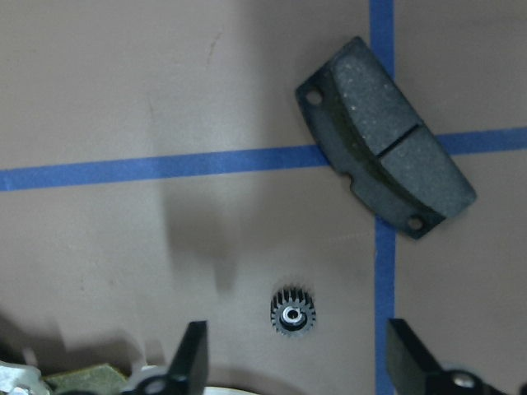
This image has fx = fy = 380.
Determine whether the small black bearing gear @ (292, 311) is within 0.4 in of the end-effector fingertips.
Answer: no
